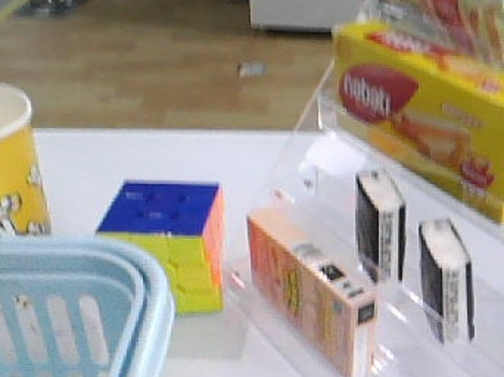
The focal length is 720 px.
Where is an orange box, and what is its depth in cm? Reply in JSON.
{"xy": [466, 124], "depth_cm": 48.4}
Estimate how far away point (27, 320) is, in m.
0.44
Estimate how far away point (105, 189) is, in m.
0.82
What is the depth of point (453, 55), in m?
0.51
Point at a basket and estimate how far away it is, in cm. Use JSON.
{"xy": [11, 355], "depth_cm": 44.9}
